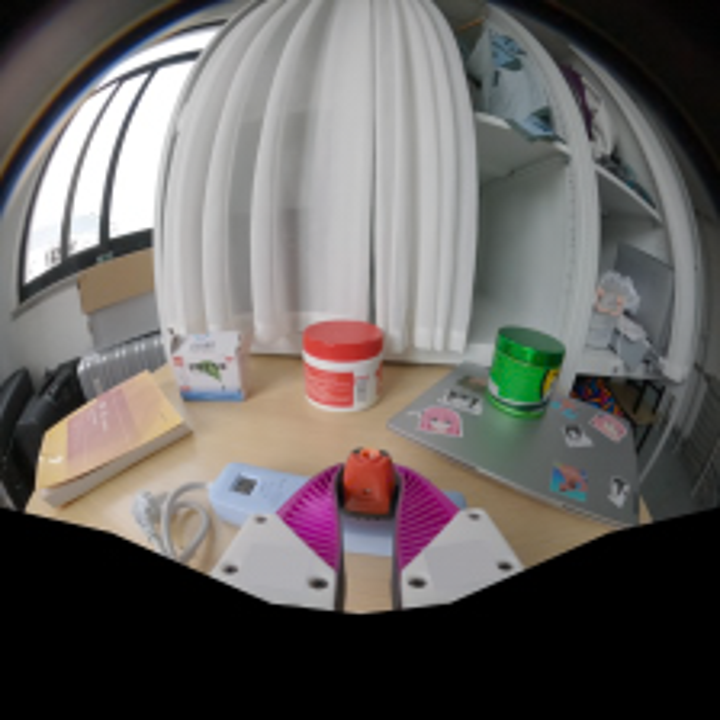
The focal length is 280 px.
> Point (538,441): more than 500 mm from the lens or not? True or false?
False
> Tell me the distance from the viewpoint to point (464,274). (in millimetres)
347 mm
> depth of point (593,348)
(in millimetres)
426 mm
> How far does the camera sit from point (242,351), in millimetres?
329 mm
